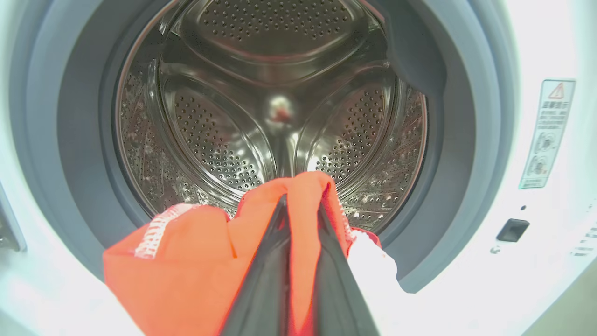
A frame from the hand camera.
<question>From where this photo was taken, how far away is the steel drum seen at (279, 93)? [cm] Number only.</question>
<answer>46.8</answer>
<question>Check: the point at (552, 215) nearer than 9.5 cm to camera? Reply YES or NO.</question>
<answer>NO</answer>
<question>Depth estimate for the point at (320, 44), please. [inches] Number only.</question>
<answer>16.2</answer>
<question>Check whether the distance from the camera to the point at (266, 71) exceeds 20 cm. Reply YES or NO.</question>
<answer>YES</answer>
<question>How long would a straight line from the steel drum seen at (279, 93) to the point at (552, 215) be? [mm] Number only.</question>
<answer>436</answer>
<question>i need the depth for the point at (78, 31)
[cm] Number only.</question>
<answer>12.5</answer>
